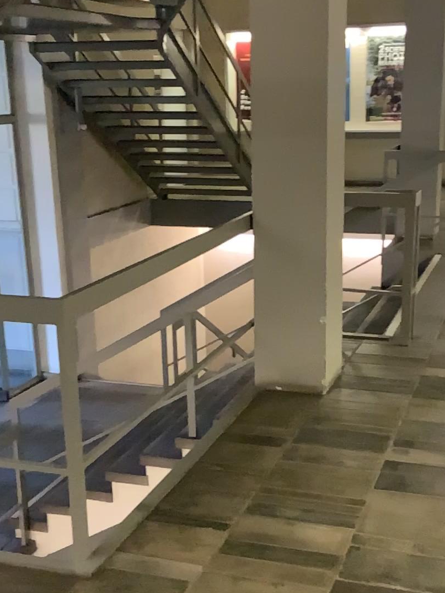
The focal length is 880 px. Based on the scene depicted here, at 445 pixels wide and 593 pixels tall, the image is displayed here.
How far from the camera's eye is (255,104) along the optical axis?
4104mm

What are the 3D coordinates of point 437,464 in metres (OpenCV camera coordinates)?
(0.87, 0.68, 3.51)

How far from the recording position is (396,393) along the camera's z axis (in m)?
4.28

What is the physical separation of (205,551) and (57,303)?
0.96 meters

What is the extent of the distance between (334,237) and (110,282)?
168 centimetres

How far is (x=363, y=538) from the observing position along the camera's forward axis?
295cm

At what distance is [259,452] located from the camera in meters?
3.68

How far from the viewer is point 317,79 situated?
13.6 feet

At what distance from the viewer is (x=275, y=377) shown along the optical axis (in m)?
4.40

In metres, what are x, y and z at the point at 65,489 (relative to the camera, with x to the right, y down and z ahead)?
(-0.54, 0.66, 3.00)

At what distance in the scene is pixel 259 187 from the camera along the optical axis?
13.8ft

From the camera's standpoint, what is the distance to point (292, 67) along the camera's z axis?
4.07 metres

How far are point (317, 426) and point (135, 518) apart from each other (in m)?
1.15

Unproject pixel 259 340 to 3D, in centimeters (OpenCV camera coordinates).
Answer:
(19, 22, 439)

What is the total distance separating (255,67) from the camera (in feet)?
13.3
